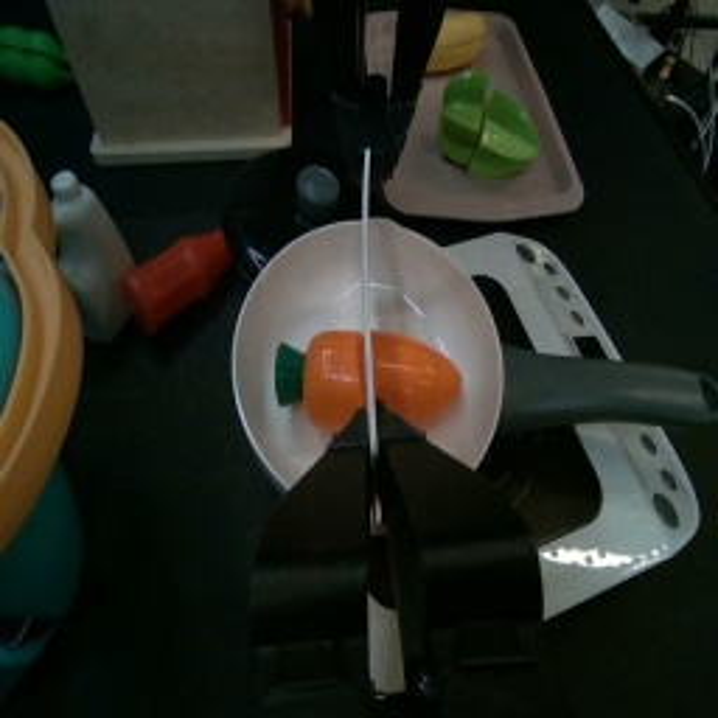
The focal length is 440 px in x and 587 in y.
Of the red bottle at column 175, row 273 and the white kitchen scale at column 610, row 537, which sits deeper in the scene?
The red bottle.
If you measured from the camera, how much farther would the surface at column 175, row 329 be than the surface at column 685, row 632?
5.9 centimeters.
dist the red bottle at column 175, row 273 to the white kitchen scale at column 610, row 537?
23.3 centimeters.
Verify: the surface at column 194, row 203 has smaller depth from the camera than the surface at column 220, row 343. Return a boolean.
False
